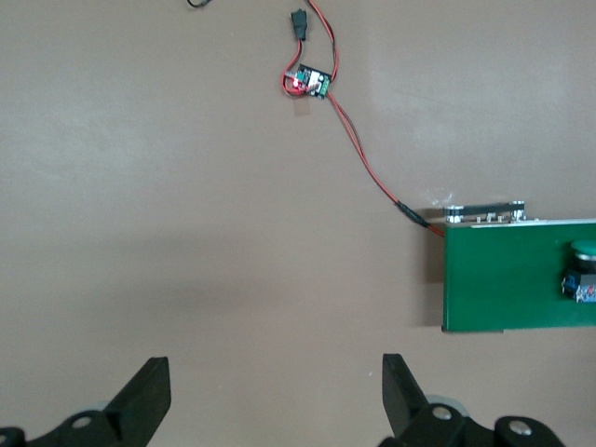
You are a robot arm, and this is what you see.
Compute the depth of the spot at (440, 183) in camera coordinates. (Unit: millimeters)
Approx. 539 mm.
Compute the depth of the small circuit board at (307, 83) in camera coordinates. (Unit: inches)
Approx. 20.2 in.
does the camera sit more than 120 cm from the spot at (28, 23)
No.
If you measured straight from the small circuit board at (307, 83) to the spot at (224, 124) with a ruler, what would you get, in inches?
Approx. 5.3 in.
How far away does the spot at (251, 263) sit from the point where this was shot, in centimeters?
Approx. 56.4 cm.
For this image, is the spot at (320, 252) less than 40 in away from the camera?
Yes.
